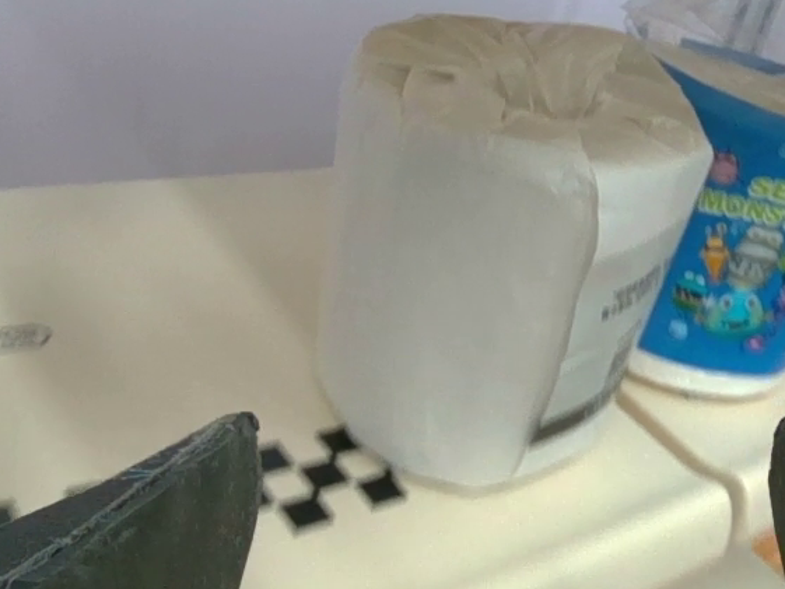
<question>From which side should air be blown at the blue roll seen at [754, 248] to move it away from the photo's middle, right or left?</question>
<answer>left</answer>
<question>To swap the blue roll seen at [754, 248] and the white-wrapped roll seen at [494, 258], which way should someone at the camera slide the white-wrapped roll seen at [494, 258], left or right?</question>
<answer>right</answer>
